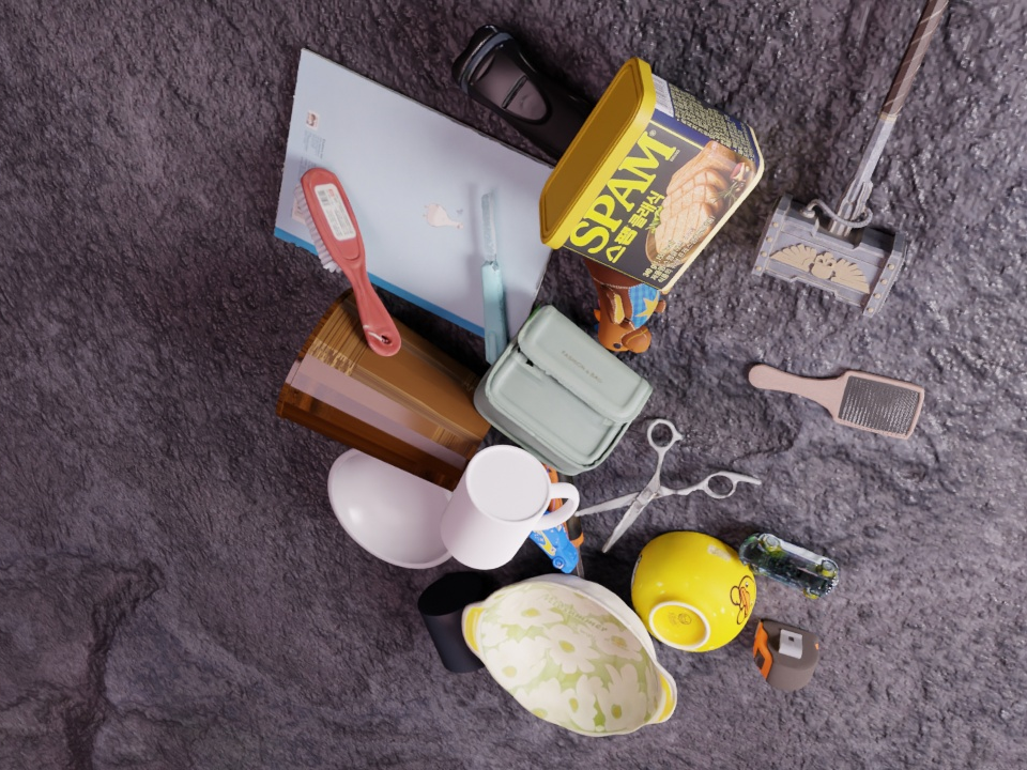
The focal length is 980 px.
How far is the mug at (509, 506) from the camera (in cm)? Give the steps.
Edge pixels: (537, 458), (460, 563)
Actual size across the view ≈ 11.2 cm
Size in pixels = √((537 − 460)² + (563 − 458)²) = 130 px
Depth = focal length × actual size / size in pixels = 980 × 11.2 / 130 = 84.4 cm
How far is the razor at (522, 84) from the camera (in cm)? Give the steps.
Edge pixels: (465, 47), (578, 131)
Actual size across the view ≈ 10.5 cm
Size in pixels = √((578 − 465)² + (131 − 47)²) = 141 px
Depth = focal length × actual size / size in pixels = 980 × 10.5 / 141 = 73.0 cm
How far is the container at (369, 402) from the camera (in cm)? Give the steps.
Edge pixels: (303, 347), (477, 451)
Actual size across the view ≈ 18.2 cm
Size in pixels = √((477 − 303)² + (451 − 347)²) = 203 px
Depth = focal length × actual size / size in pixels = 980 × 18.2 / 203 = 87.9 cm
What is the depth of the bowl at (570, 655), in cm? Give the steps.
Edge pixels: (466, 644), (654, 644)
Actual size across the view ≈ 18.0 cm
Size in pixels = 654 − 466 = 188 px
Depth = focal length × actual size / size in pixels = 980 × 18.0 / 188 = 93.8 cm
